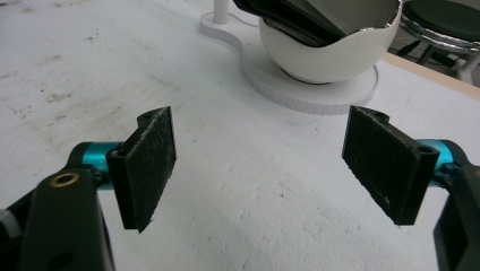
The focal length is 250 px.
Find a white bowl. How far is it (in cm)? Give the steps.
Location: (328, 64)
Edges: (270, 54), (393, 37)
Size in the image = √((393 - 270)² + (54 - 37)²) = 124 px
Real size ≈ 11.3 cm
Depth = focal length · real size / size in the image = 250 · 11.3 / 124 = 22.8 cm
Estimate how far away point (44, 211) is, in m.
0.06
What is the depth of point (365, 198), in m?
0.20
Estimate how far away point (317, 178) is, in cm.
20.9
